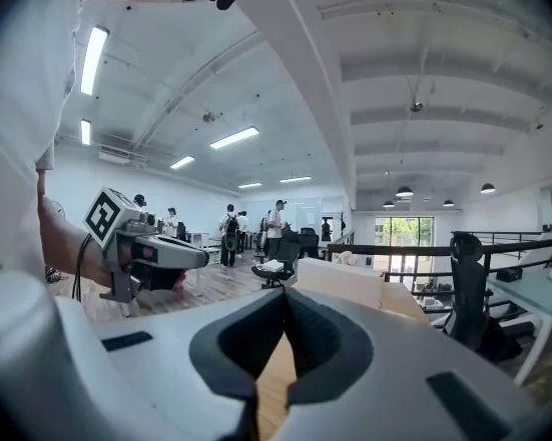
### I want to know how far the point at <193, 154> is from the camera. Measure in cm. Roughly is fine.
478 centimeters.

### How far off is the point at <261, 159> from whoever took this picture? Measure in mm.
5335 millimeters.

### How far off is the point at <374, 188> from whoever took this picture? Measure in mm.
5679 millimeters.

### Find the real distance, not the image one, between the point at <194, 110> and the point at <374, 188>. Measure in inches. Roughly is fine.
270 inches.

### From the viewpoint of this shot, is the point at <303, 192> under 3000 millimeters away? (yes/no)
No.

